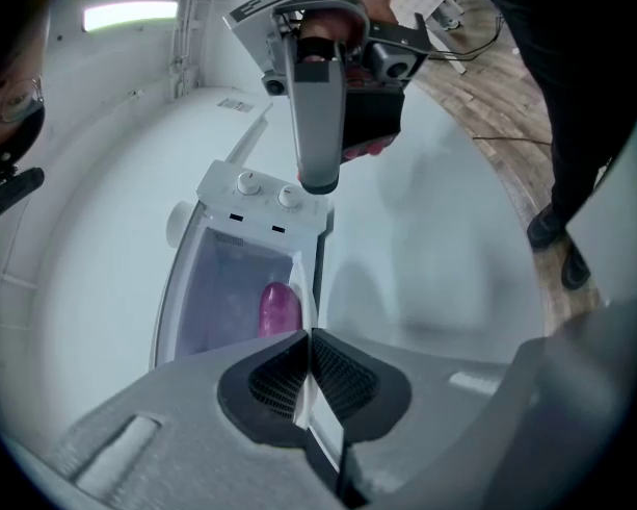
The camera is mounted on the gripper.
In camera coordinates, point (202,171) has a depth of 1.23 m.
The difference in camera distance, point (277,141) minus point (250,247), is 1.72 m.
The Euclidean distance from point (277,141) to point (383,326) measures 2.68 m.
Straight-line distance, point (218,144) to point (219,130): 0.34 m.
Looking through the camera, point (218,144) is about 1.42 m away.
